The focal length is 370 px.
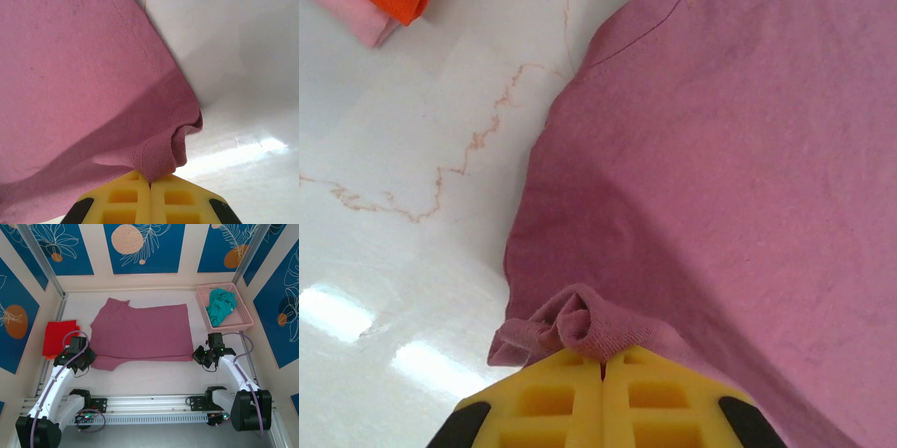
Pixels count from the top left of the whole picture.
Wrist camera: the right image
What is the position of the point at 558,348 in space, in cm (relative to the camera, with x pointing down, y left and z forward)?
(3.2, 1.0, 9.4)

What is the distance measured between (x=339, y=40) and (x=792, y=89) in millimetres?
222

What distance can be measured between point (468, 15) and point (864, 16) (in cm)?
23.1

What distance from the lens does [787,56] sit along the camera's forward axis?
20.5 cm

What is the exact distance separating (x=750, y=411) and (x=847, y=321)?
23.4 centimetres

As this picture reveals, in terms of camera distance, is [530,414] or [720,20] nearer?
[530,414]

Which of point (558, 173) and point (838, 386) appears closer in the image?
point (558, 173)

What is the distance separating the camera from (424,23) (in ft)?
0.51

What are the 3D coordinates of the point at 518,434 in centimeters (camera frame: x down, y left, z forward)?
(3.5, 1.3, 6.0)

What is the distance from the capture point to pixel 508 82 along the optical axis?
0.17 m

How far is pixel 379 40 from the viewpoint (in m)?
0.15

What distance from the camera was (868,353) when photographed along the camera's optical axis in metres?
0.25

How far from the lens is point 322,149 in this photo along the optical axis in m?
0.15

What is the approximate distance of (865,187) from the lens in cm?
23.3

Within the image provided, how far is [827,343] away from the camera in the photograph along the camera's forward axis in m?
0.24

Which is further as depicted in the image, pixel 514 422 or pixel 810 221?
pixel 810 221

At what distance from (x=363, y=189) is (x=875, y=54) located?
29.4cm

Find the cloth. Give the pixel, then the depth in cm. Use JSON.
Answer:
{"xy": [584, 322], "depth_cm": 8.5}
